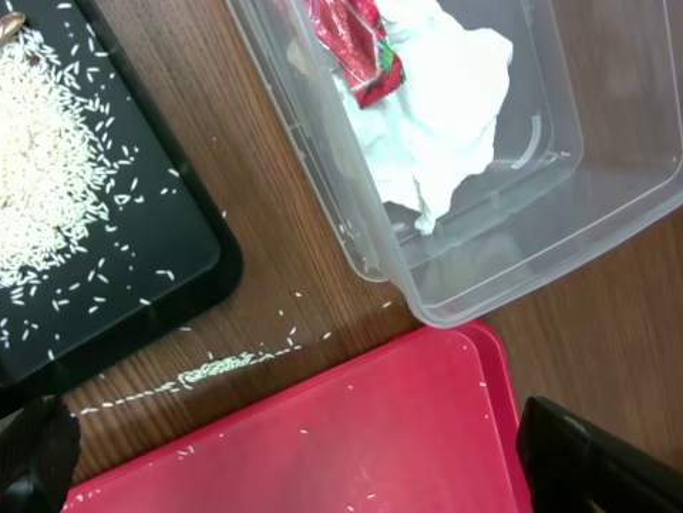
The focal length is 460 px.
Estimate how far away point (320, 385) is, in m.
0.330
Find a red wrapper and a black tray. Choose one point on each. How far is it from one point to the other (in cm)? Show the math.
Red wrapper: at (355, 44), depth ≈ 24.5 cm
Black tray: at (171, 257), depth ≈ 28.7 cm
Gap in the image plane ≈ 15.7 cm
Depth gap = 28.7 − 24.5 = 4.2 cm
Distance = √(gap in the image plane² + depth gap²) = √(15.7² + 4.2²) = 16.3 cm
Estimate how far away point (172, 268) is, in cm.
28.8
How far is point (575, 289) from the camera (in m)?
0.368
